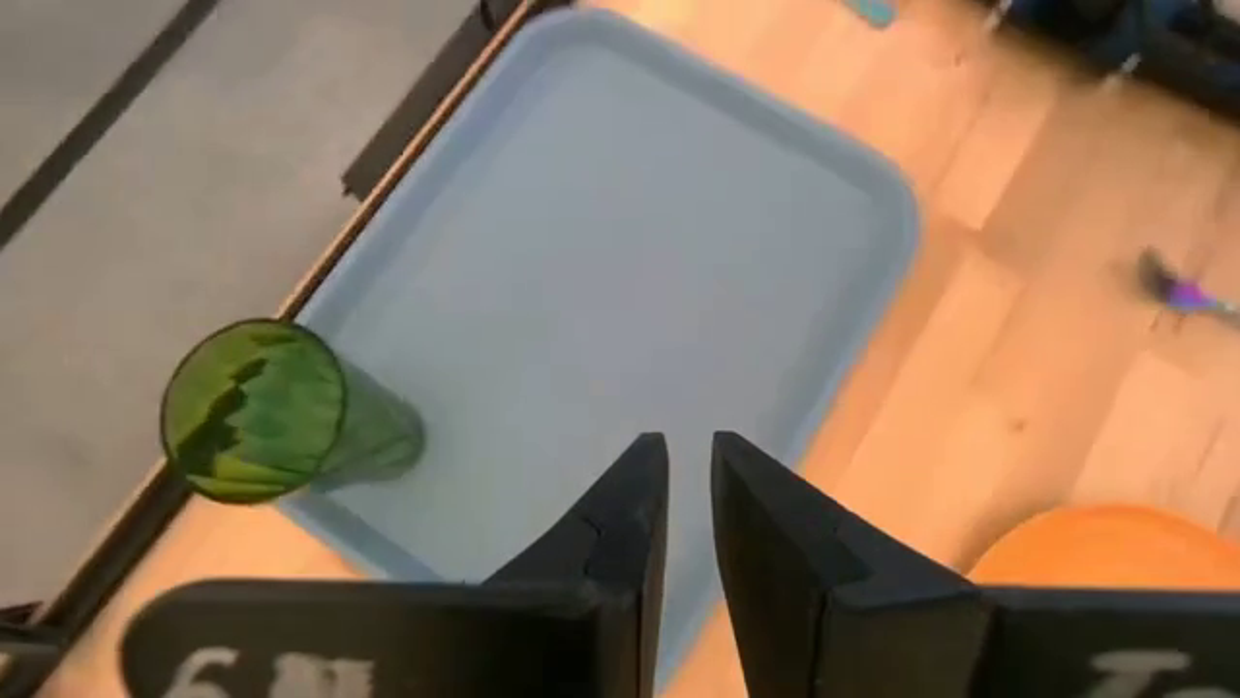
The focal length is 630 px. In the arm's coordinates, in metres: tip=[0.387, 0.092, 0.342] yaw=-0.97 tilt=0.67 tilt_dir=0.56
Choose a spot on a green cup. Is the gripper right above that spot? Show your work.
Green cup: pixel (262, 412)
Going straight down, the gripper lands at: (624, 540)
Offset right in the image ≈ -0.195 m
Offset up in the image ≈ 0.059 m
Image right, in the arm's axes = (cos(yaw), sin(yaw)) = (cos(-0.97), sin(-0.97)) = (0.565, -0.825)
Image up, in the arm's axes = (-sin(yaw), cos(yaw)) = (0.825, 0.565)
Move = offset right × image right + offset up × image up = -0.195 × (0.565, -0.825) + 0.059 × (0.825, 0.565) = (-0.061, 0.194) m
New position = tip + move = (0.387, 0.092) + (-0.061, 0.194) = (0.326, 0.286) m
Distance to move = √((-0.061)² + 0.194²) = 0.203 m
Lined up (within 0.02 m)? 0.203 ≥ 0.02, so no
